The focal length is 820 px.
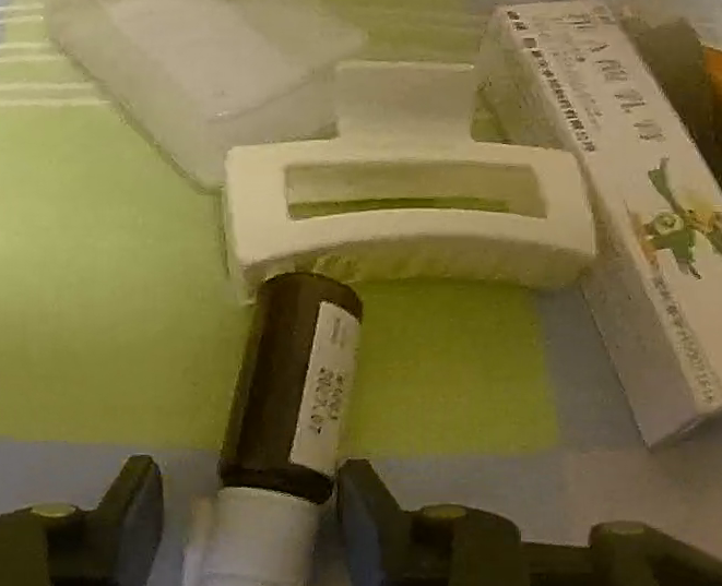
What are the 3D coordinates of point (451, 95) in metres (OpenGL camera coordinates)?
(0.022, 0.047, -0.189)

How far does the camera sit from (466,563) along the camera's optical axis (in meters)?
0.090

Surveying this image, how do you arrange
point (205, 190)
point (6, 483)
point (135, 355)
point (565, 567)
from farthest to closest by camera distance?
point (205, 190), point (135, 355), point (6, 483), point (565, 567)

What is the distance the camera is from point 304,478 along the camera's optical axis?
0.476ft

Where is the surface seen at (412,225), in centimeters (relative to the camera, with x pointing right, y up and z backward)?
(1.1, 1.5, -17.5)

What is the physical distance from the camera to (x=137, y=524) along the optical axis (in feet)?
0.371

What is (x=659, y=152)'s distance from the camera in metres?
0.201

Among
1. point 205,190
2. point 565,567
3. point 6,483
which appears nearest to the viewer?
point 565,567

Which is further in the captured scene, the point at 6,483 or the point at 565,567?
the point at 6,483

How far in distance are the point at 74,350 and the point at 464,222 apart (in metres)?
0.093

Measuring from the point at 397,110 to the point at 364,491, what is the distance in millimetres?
96

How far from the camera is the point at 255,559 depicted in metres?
0.138

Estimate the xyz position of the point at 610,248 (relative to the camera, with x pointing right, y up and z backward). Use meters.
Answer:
(0.060, 0.010, -0.190)

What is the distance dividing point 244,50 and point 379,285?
0.083 meters

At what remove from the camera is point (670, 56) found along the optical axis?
22.2 centimetres

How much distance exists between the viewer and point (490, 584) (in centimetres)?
8.4

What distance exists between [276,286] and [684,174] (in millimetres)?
111

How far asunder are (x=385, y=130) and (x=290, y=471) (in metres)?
0.084

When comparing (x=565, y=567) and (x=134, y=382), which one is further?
(x=134, y=382)

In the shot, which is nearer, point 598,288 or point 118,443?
point 118,443

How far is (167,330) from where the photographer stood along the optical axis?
0.184 m

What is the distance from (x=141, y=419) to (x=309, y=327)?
45 millimetres

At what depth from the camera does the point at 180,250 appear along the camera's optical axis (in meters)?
0.194
